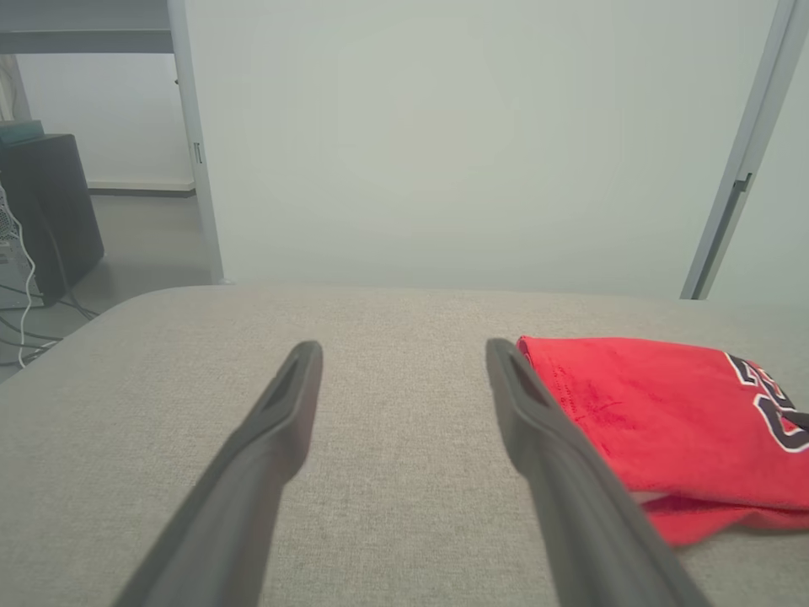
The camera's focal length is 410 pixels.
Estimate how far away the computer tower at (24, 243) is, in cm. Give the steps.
Real size ≈ 45.1 cm
Endpoints: (0, 147), (41, 305)
Apparent size = √((41 − 0)² + (305 − 147)²) = 163 px
Depth = focal length × real size ÷ apparent size = 410 × 45.1 ÷ 163 = 113.4 cm
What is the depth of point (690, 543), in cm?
21.2
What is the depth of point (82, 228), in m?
1.47
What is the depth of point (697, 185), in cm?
76.2
